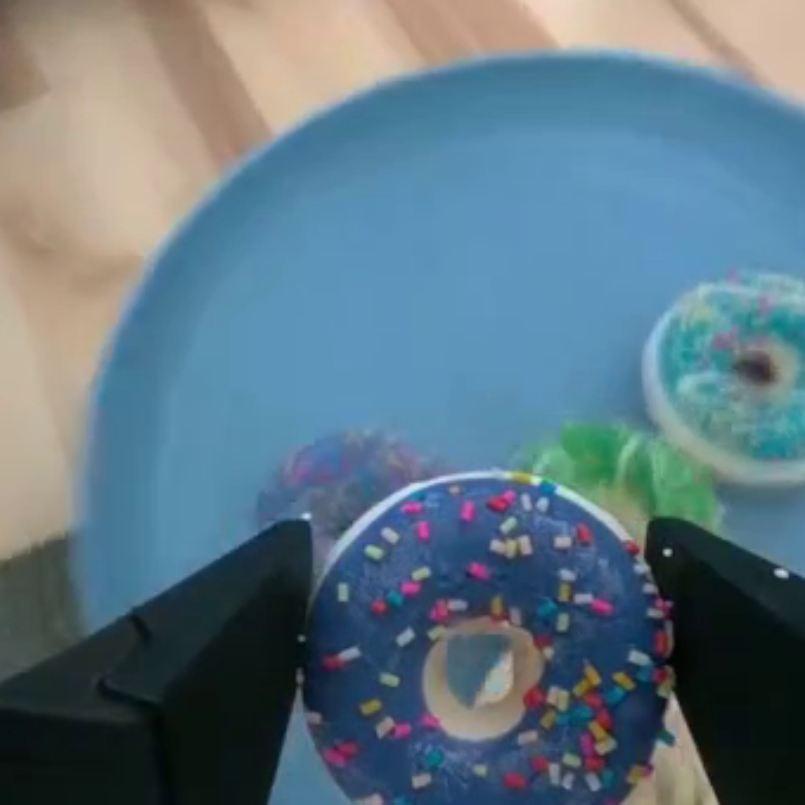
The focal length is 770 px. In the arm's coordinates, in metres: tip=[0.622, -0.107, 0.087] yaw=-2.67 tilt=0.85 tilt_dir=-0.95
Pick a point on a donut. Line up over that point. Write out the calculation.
Donut: pixel (486, 583)
Spot straight below the gripper: (486, 559)
Offset right in the picture ~ 0.001 m
Offset up in the picture ~ -0.007 m
Picture right, in the arm's axes = (cos(yaw), sin(yaw)) = (cos(-2.67), sin(-2.67)) = (-0.891, -0.454)
Picture up, in the arm's axes = (-sin(yaw), cos(yaw)) = (0.454, -0.891)
Move = offset right * picture right + offset up * picture up = 0.001 * (-0.891, -0.454) + (-0.007) * (0.454, -0.891) = (-0.004, 0.006) m
Target = tip + move = (0.622, -0.107) + (-0.004, 0.006) = (0.618, -0.101) m
Length of the move = sqrt((-0.004)**2 + 0.006**2) = 0.007 m
Lined up to begin with (within 0.02 m)? 0.007 < 0.02, so yes
